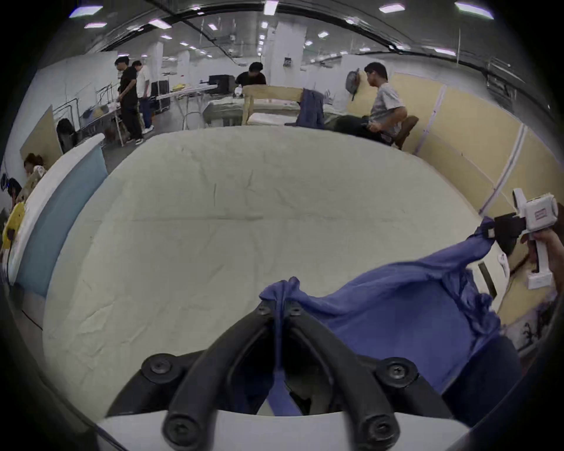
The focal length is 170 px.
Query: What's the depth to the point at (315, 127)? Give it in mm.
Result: It's roughly 960 mm from the lens.
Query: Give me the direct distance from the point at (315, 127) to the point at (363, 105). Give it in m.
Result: Roughly 2.124 m.
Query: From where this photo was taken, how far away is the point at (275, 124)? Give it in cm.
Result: 103.0 cm, roughly.
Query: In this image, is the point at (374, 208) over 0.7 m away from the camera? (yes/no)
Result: No
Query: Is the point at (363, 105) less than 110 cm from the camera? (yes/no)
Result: No
